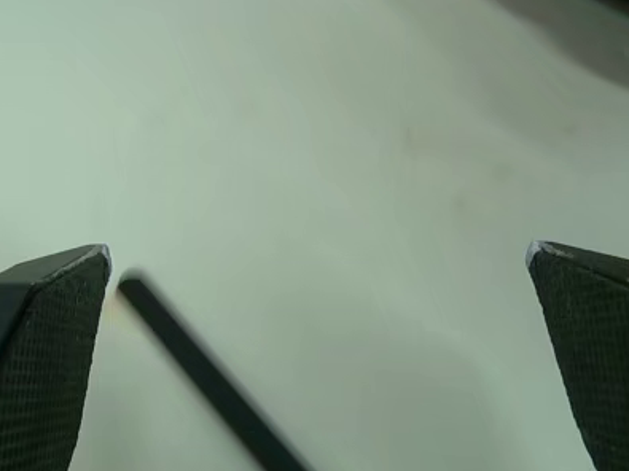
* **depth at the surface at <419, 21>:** 191 mm
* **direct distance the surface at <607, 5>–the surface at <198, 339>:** 154 mm
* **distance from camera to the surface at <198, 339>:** 146 mm
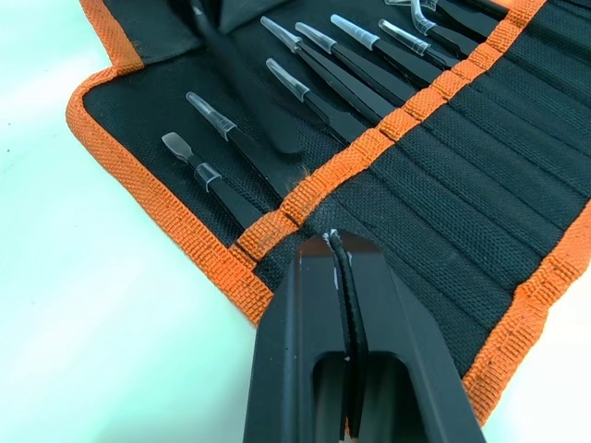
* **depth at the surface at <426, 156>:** 127 mm
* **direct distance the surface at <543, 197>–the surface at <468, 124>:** 36 mm
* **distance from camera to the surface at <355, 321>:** 64 mm
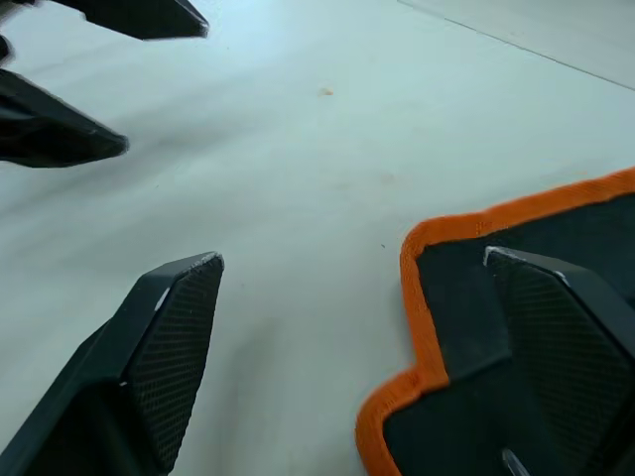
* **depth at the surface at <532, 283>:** 80 mm
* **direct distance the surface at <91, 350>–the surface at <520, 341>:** 85 mm
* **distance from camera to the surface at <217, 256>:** 101 mm
